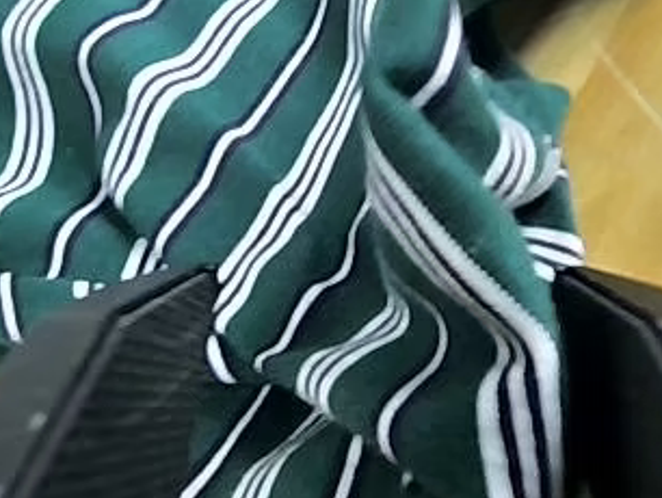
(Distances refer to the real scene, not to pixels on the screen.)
Find the distance between the spot at pixel (310, 429) and the spot at pixel (461, 312). No need to be exact.
~53 millimeters.
Give an estimate of the distance between the spot at pixel (31, 338) and the spot at pixel (191, 152). No need to be exact.
~98 millimeters.
Which would the camera see as farther away: the spot at pixel (518, 263) or the spot at pixel (310, 429)?
The spot at pixel (310, 429).
Report the depth value at the spot at pixel (461, 312). No need to be exact.
~81 millimeters.
What distance is the spot at pixel (243, 219) from the camera at? No need to be exact.
~157 millimeters.
Depth of the spot at pixel (31, 338) from the viewer? No need to be exact.
~73 millimeters.
